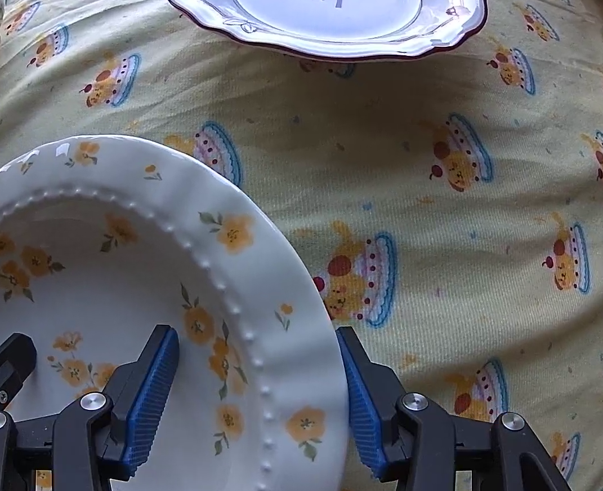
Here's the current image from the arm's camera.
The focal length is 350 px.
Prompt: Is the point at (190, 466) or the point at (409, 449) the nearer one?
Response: Of the point at (190, 466) and the point at (409, 449), the lower depth value goes to the point at (409, 449).

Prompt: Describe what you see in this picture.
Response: Black and blue gripper fingers are at the rim of a white plate or bowl with orange flowers, with another white dish with a dark rim farther away on a patterned yellow cloth.

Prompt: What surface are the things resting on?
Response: A pale yellow patterned cloth

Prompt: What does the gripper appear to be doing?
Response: It seems to be grasping, or about to grasp, the rim of the flowered dish.

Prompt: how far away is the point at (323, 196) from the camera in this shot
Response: The camera sees the point at (323, 196) at a depth of 14.3 cm.

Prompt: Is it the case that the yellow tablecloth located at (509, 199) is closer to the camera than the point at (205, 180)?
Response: no

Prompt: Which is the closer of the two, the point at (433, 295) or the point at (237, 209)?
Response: Looking at the point at (433, 295) and the point at (237, 209), the camera sits closer to the point at (237, 209).

